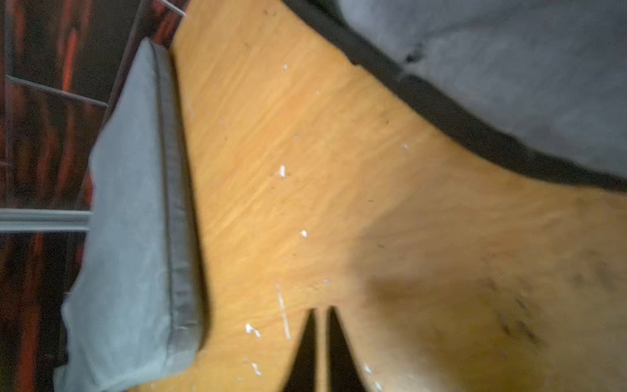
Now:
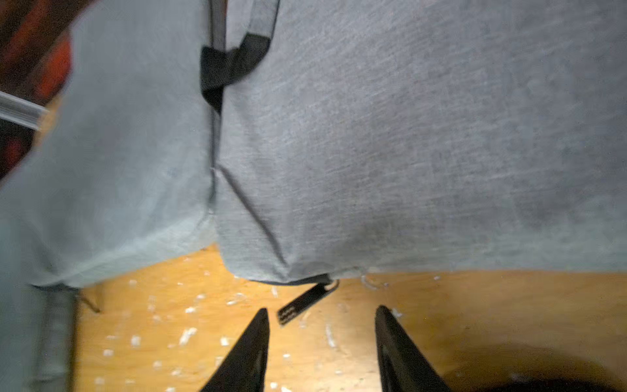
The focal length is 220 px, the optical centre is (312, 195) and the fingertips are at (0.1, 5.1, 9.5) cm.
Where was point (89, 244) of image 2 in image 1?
[110, 365]
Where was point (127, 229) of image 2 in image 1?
[126, 360]
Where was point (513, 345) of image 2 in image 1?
out of view
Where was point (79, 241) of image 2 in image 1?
[105, 361]
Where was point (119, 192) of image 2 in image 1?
[120, 324]
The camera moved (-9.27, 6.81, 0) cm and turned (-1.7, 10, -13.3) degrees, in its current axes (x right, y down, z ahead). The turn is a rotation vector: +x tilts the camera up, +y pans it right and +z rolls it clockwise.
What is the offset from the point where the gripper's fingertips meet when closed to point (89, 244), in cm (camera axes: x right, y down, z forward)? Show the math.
Match in image 1: (110, 365)
Lens distortion: small
Corrected for the turn = (110, 365) rotated by (1.7, -10, 13.3) degrees = (-13, 326)
Shift in x = -13 − 89 = -102 px
Pixels from centre = -13 − 312 = -325 px
Depth = (focal length × move right − pixels from centre × move ahead) / shift = (220 × (-9.27) − (-325) × 0) / (-102) = (-2039.4 − 0) / (-102) = -2039.4 / (-102) = 20.0 cm
Right of the camera ≈ -20.4 cm
Down from the camera ≈ 4.2 cm
From the fingertips = (right, down, depth) − fingertips = (-20.4, 4.2, 20.0) − (0.1, 5.1, 9.5) = (-20.5, -0.9, 10.5) cm
Between the fingers? no
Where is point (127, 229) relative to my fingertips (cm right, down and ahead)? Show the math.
Match in image 1: (126, 360)
Lens distortion: small
Corrected for the turn = (126, 360) rotated by (1.7, -10, 13.3) degrees = (11, 323)
Shift in x = 11 − 127 = -116 px
Pixels from centre = 11 − 312 = -301 px
Depth = (focal length × move right − pixels from centre × move ahead) / shift = (220 × (-9.27) − (-301) × 0) / (-116) = (-2039.4 − 0) / (-116) = -2039.4 / (-116) = 17.6 cm
Right of the camera ≈ -14.9 cm
Down from the camera ≈ 2.6 cm
From the fingertips = (right, down, depth) − fingertips = (-14.9, 2.6, 17.6) − (0.1, 5.1, 9.5) = (-15.0, -2.5, 8.1) cm
Between the fingers? no
